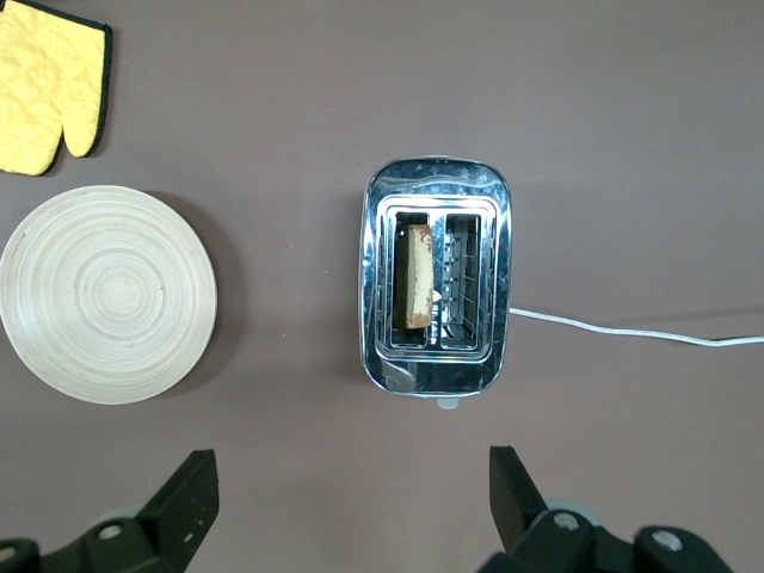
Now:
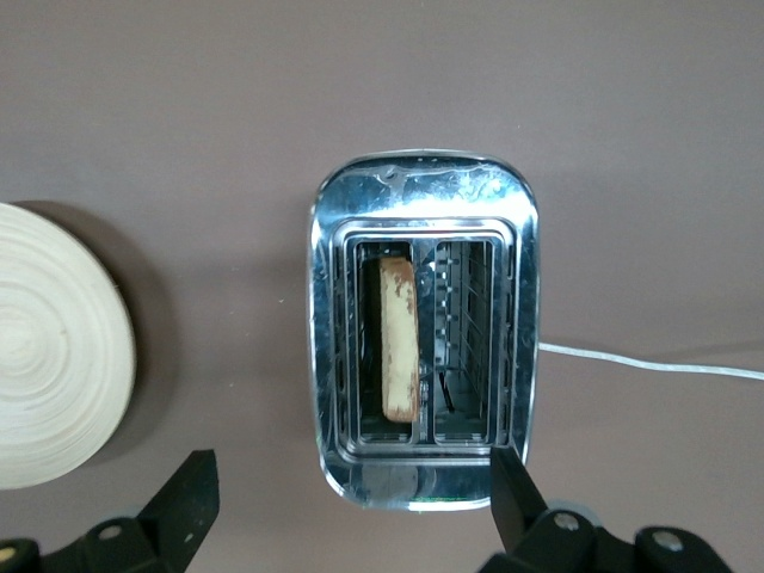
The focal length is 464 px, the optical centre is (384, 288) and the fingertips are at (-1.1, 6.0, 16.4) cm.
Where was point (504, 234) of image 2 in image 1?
[489, 210]
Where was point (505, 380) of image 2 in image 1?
[488, 307]
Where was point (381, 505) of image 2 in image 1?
[403, 393]
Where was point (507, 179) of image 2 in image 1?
[492, 175]
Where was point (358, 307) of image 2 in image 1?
[394, 256]
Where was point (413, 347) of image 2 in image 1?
[431, 273]
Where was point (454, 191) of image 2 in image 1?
[458, 181]
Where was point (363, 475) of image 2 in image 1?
[391, 369]
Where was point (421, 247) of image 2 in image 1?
[436, 217]
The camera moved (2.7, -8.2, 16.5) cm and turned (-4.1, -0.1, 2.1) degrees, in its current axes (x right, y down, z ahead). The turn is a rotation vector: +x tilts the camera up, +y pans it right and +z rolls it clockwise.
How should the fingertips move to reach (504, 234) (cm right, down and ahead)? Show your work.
Match in image 1: (489, 210)
Lens distortion: small
With the camera's turn undone = (489, 210) rotated by (4.1, 0.1, -2.1) degrees = (488, 171)
Shift in y = 171 − 234 = -63 px
Pixels from centre = 171 − 288 = -117 px
Depth = (focal length × move down − pixels from centre × move ahead) / shift = (464 × (-8.2) − (-117) × 16.5) / (-63) = (-3804.8 − (-1930.5)) / (-63) = -1874.3 / (-63) = 29.8 cm
Right of the camera = (x − centre x) × depth / focal length = (504 − 384) × 29.8 / 464 = 7.7 cm
Down from the camera = (y − centre y) × depth / focal length = (234 − 288) × 29.8 / 464 = -3.5 cm
Offset = (right, down, depth) − fingertips = (7.7, -3.5, 29.8) − (-1.1, 6.0, 16.4) = (8.8, -9.5, 13.4) cm
Would the fingertips close on that exact spot? no
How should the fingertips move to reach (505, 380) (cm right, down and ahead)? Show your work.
Match in image 1: (488, 307)
Lens distortion: small
With the camera's turn undone = (488, 307) rotated by (4.1, 0.1, -2.1) degrees = (489, 270)
Shift in y = 270 − 380 = -110 px
Pixels from centre = 270 − 288 = -18 px
Depth = (focal length × move down − pixels from centre × move ahead) / shift = (464 × (-8.2) − (-18) × 16.5) / (-110) = (-3804.8 − (-297)) / (-110) = -3507.8 / (-110) = 31.9 cm
Right of the camera = (x − centre x) × depth / focal length = (505 − 384) × 31.9 / 464 = 8.3 cm
Down from the camera = (y − centre y) × depth / focal length = (380 − 288) × 31.9 / 464 = 6.3 cm
Offset = (right, down, depth) − fingertips = (8.3, 6.3, 31.9) − (-1.1, 6.0, 16.4) = (9.4, 0.3, 15.5) cm
Would the fingertips close on that exact spot? no
